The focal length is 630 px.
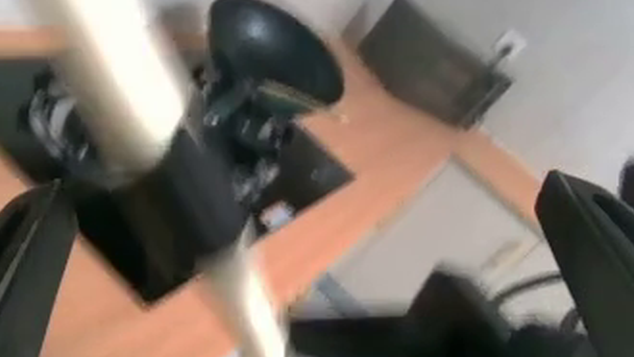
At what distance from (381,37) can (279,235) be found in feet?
3.28

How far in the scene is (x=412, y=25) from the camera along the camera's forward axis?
172.1 cm

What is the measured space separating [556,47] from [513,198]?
473 mm

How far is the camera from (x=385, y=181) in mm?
1273

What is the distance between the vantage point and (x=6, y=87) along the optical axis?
70.4cm

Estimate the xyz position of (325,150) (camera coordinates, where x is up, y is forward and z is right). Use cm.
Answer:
(4.8, 115.7, 1.1)

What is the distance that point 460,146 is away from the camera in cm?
168.4

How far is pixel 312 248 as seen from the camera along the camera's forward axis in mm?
925

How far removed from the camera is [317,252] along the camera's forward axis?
931mm

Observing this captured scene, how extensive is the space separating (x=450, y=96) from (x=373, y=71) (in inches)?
8.39

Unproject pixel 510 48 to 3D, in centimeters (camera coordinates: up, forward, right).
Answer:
(35.3, 182.4, 52.5)

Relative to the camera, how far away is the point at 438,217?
5.421 ft

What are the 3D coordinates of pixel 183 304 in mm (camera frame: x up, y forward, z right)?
(-138, 672, -147)

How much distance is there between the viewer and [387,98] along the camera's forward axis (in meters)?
1.65

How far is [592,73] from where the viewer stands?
174.7 centimetres
